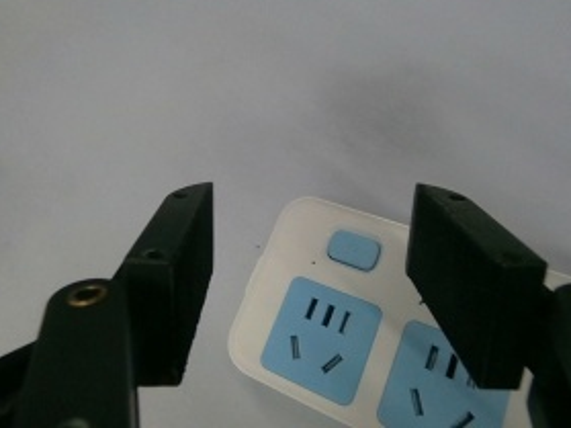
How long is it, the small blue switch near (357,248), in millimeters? 17
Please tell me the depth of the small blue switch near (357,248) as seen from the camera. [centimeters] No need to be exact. 16
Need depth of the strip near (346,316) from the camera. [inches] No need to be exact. 6
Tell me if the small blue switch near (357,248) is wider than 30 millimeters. No
